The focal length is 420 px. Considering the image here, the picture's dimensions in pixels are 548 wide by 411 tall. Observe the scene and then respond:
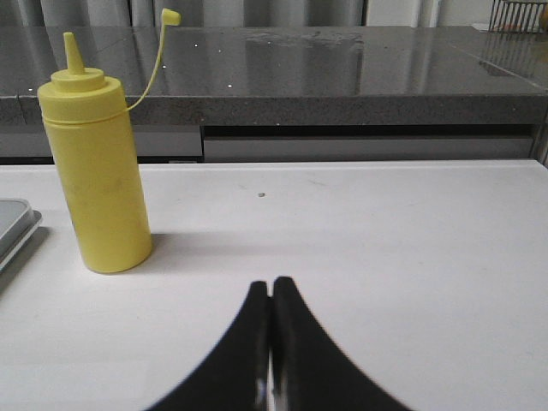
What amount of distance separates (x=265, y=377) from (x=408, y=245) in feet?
1.233

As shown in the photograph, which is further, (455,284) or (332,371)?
(455,284)

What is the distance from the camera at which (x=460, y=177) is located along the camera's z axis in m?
0.547

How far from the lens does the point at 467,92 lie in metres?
0.555

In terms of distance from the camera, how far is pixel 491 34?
3.092 feet

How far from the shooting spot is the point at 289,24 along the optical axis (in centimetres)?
111.4

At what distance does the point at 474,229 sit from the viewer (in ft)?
1.462

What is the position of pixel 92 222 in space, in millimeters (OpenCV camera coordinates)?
(-150, 22, 354)

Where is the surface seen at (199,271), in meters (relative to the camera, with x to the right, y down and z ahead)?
(-0.067, 0.069, 0.389)

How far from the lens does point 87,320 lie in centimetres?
33.7

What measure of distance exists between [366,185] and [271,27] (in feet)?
2.161

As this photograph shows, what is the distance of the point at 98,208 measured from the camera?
347 mm

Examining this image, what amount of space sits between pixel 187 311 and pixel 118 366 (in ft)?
0.215

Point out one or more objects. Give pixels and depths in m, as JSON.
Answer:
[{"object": "bottle", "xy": [98, 163], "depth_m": 0.328}]

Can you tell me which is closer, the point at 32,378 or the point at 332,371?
the point at 332,371

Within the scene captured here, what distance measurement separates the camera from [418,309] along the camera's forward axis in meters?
0.344

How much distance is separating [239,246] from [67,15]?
957mm

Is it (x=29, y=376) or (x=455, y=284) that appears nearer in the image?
(x=29, y=376)
